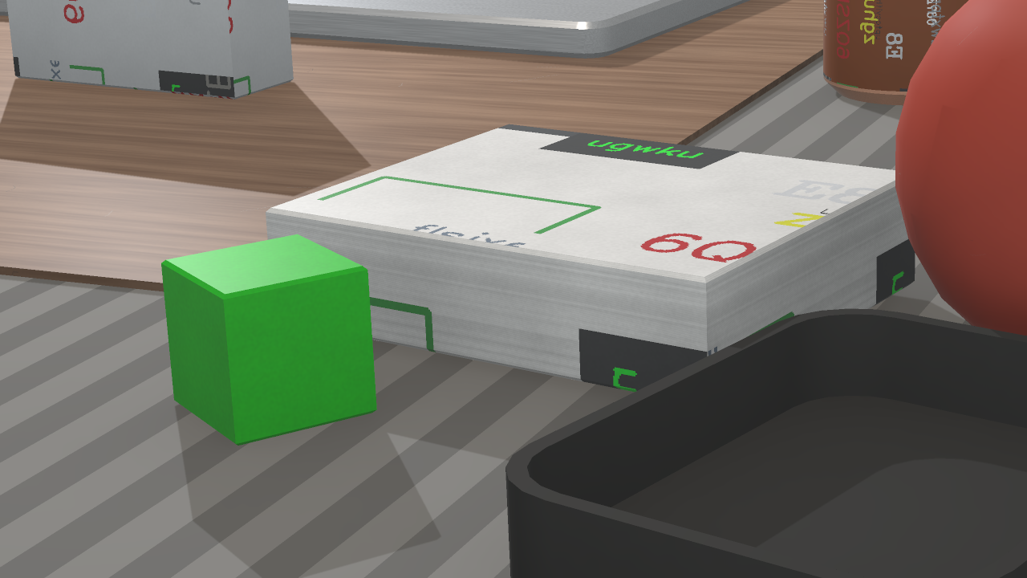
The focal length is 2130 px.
Query: Find the depth of point (678, 13).
A) 385 mm
B) 733 mm
Result: B
Query: Tell me the distance from the camera to the box at (604, 249).
A) 272 mm
B) 395 mm
Result: B
Query: Estimate the distance between the camera and the block at (269, 337).
A) 592 mm
B) 377 mm
C) 928 mm
D) 1457 mm
Result: B
Query: Along the viewing direction, how far away is point (693, 265)?
A) 383 mm
B) 228 mm
C) 644 mm
Result: A
Query: Which is closer to where the photo was taken from, point (900, 74) or point (238, 380)?
A) point (238, 380)
B) point (900, 74)
Result: A
Query: Tell me the distance from the viewpoint to point (273, 309).
A) 51 mm
B) 100 mm
C) 194 mm
D) 376 mm
Result: D
Query: What depth would a depth sensor at the camera report for point (970, 8)?
A) 385 mm
B) 179 mm
Result: A
